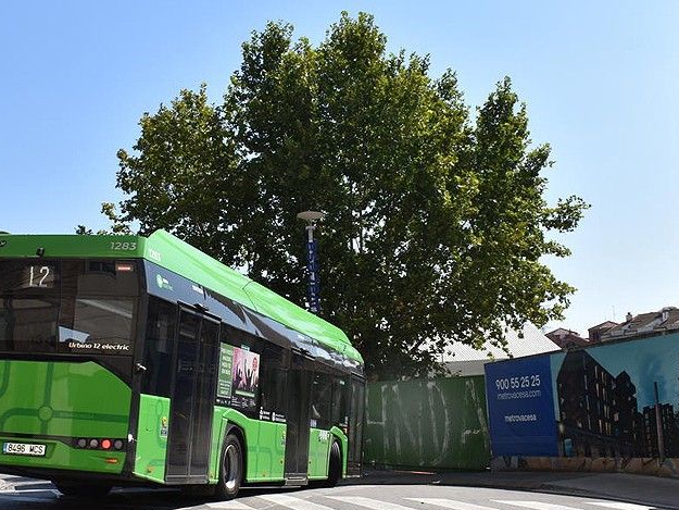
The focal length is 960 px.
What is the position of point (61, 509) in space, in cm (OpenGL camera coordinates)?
(-368, -336, -1247)

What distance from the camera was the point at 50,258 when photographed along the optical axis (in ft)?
37.2

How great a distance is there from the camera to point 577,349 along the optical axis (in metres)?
19.6

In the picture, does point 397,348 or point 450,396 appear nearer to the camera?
point 450,396

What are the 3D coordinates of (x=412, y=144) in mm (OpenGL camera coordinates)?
(2430, 3713, -32676)

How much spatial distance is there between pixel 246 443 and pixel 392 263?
19363 millimetres

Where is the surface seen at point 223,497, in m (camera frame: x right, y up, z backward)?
(-1.72, -3.58, -14.04)

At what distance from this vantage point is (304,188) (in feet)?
108

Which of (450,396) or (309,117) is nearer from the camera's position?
(450,396)

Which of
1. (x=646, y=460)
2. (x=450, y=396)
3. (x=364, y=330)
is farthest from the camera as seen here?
(x=364, y=330)

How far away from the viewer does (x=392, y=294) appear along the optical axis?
33178 millimetres

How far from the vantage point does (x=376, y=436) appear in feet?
95.8

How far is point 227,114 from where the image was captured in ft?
119

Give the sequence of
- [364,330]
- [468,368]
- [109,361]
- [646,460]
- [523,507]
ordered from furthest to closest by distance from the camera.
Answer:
[468,368] → [364,330] → [646,460] → [523,507] → [109,361]

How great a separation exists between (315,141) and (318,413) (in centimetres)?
1579

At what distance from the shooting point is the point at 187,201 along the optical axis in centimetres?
3423

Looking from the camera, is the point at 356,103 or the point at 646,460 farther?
the point at 356,103

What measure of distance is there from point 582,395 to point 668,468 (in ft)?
9.51

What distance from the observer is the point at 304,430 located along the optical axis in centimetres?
1788

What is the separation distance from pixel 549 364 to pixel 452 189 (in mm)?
13282

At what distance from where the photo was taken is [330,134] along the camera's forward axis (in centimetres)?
3326

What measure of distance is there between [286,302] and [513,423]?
6.72 metres

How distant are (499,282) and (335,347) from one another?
13.0m
